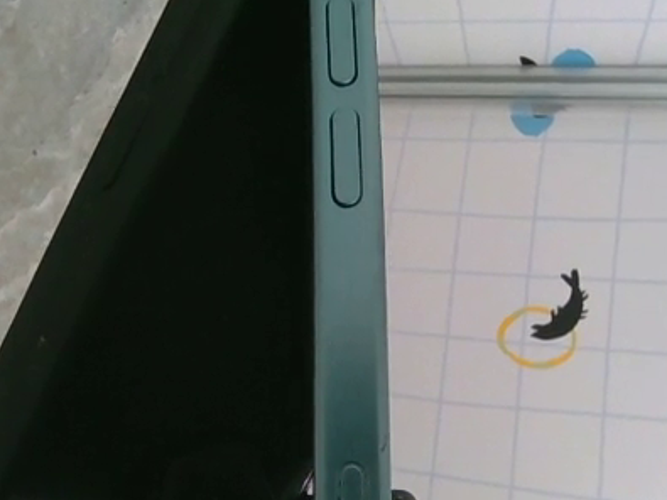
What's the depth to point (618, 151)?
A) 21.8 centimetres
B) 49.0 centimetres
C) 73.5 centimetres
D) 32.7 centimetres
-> C
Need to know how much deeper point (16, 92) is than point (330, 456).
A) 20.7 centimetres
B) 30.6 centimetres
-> B
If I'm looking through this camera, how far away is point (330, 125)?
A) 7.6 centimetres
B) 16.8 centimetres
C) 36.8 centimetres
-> A
